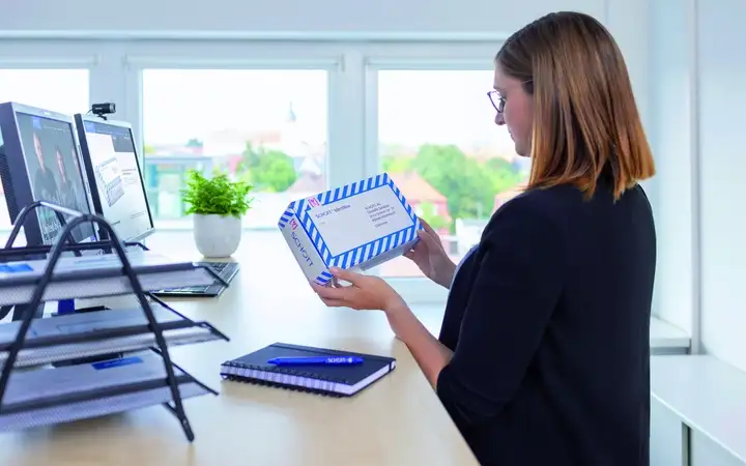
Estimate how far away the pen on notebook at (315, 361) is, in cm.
109.5
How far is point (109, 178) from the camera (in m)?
1.83
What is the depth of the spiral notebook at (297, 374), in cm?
104.0
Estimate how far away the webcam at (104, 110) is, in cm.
192.9
